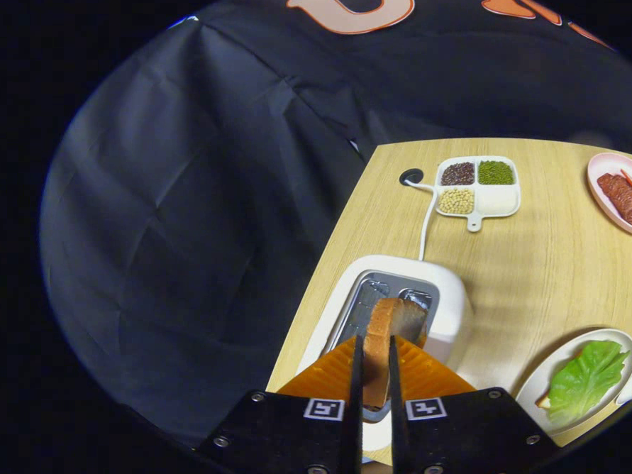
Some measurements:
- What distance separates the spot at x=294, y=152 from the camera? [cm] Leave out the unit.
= 78
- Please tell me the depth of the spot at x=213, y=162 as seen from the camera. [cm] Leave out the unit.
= 67
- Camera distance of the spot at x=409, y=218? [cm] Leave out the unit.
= 42
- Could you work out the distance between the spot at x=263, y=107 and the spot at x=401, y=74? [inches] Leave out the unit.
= 18
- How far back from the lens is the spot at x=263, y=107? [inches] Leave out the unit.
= 27
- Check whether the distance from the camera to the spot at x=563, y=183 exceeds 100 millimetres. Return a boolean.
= True
